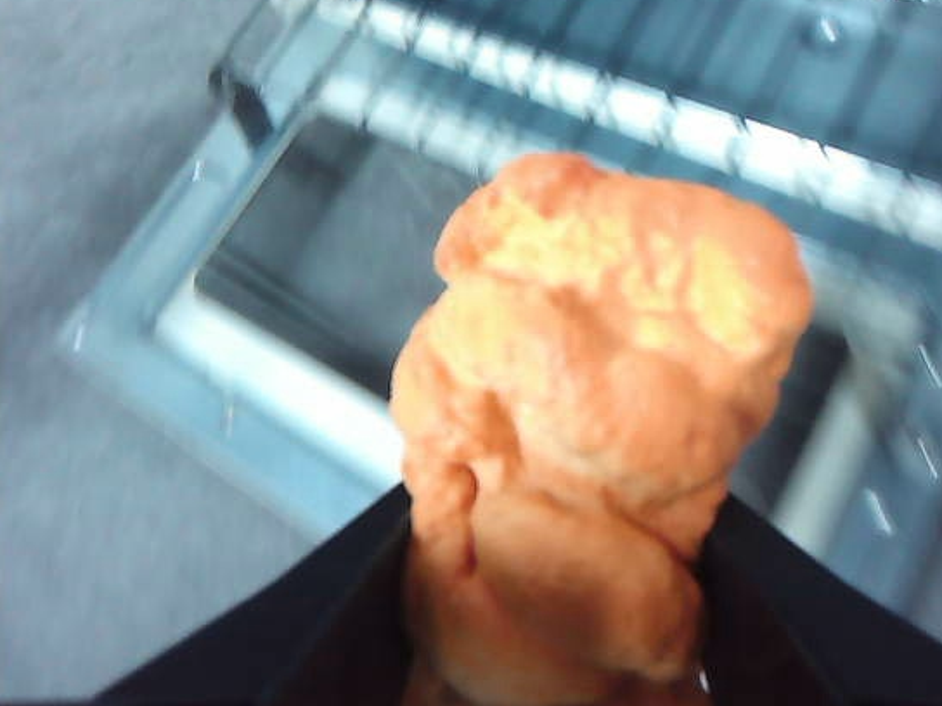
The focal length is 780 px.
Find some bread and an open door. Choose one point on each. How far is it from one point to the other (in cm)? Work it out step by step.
Bread: pixel (600, 412), depth ≈ 8.8 cm
Open door: pixel (246, 393), depth ≈ 31.4 cm
Gap across the image ≈ 13.0 cm
Depth gap = 31.4 − 8.8 = 22.6 cm
Straight-line distance = √(gap across the image² + depth gap²) = √(13.0² + 22.6²) = 26.1 cm
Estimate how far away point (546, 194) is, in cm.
10.2
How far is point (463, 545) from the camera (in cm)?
9.1
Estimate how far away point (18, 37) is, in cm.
42.9
